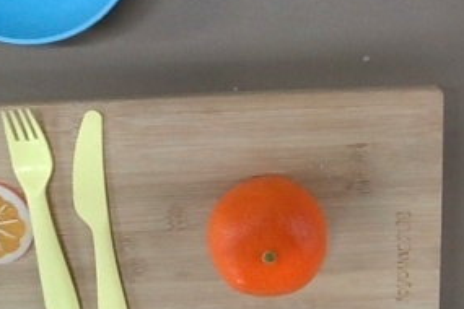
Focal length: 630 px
Question: Looking at the orange seen at (267, 226), how wide is it?
Answer: 0.071 m

